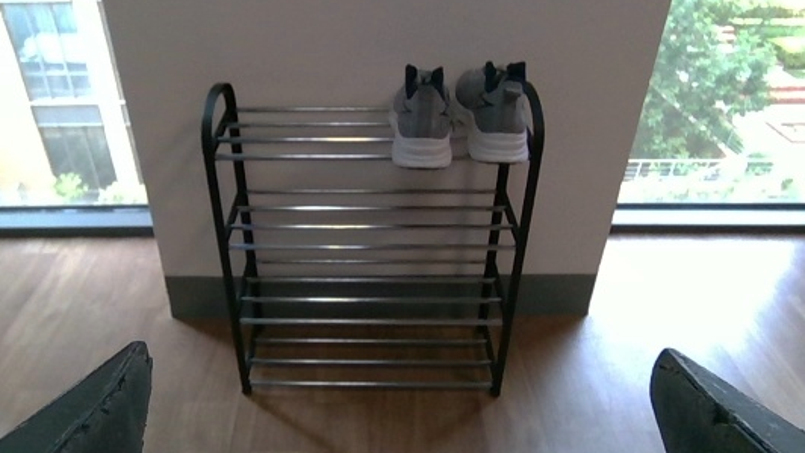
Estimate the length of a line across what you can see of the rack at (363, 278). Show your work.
Physical span ≈ 49.9 cm
Opposite edges: (217, 239), (527, 239)
Span in the image = 527 − 217 = 310 px
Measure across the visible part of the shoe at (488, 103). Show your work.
Physical span ≈ 13.8 cm
Opposite edges: (487, 64), (490, 161)
Span in the image = √((490 − 487)² + (161 − 64)²) = 97 px
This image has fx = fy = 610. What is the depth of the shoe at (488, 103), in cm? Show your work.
Distance from the camera = focal length × physical span ÷ span in the image = 610 × 13.8 ÷ 97 = 86.8 cm
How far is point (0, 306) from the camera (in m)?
1.31
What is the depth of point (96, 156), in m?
1.52
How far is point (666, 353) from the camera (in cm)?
9.8
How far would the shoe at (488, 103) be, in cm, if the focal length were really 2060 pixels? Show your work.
Distance from the camera = focal length × physical span ÷ span in the image = 2060 × 13.8 ÷ 97 = 293.1 cm
